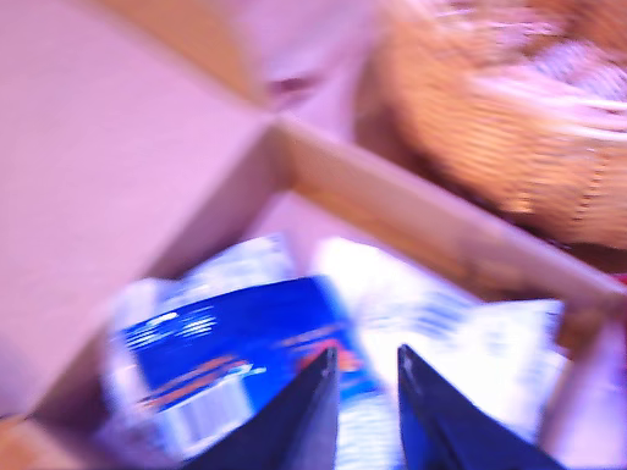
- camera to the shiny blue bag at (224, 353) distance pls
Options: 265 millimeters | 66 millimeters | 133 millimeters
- 265 millimeters
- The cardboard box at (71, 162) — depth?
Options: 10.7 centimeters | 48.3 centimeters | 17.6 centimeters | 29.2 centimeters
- 29.2 centimeters
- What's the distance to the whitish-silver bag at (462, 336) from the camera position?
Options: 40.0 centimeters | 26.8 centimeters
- 26.8 centimeters
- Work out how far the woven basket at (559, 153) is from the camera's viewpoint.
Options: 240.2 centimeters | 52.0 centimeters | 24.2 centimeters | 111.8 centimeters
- 24.2 centimeters
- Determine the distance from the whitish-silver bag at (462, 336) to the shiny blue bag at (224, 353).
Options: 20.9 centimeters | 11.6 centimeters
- 11.6 centimeters
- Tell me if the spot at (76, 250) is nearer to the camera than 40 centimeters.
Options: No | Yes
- Yes
